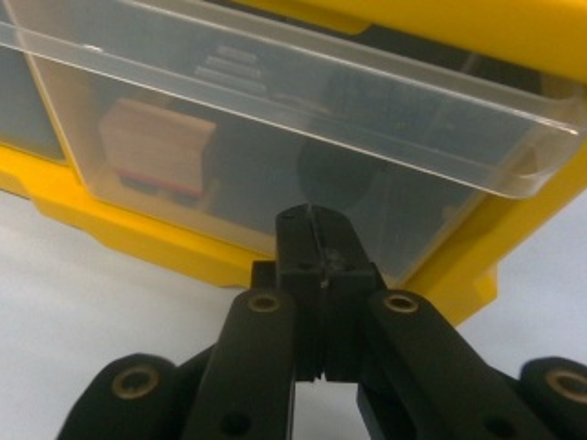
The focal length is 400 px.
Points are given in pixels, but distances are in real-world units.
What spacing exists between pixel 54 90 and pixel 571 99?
0.12 m

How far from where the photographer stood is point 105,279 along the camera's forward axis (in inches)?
5.72

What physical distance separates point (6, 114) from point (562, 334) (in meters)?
0.22

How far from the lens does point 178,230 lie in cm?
13.6

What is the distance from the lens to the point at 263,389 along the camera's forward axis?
54mm

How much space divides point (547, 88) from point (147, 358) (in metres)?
0.08

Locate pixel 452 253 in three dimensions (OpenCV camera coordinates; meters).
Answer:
(0.040, 0.009, 0.104)

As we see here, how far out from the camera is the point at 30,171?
13.9 centimetres

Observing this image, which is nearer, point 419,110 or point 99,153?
point 419,110

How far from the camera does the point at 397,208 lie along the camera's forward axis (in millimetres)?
86

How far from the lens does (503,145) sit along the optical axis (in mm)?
75

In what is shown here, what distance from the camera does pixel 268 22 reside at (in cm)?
7.4

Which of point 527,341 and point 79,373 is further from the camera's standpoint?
point 527,341

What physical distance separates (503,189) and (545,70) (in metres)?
0.02

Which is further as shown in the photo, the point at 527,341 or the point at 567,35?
the point at 527,341

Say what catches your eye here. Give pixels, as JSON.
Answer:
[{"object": "red band", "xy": [164, 184]}]

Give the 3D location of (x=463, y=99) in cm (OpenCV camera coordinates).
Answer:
(2.9, -2.1, 7.1)

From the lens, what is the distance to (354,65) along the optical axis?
0.07 meters
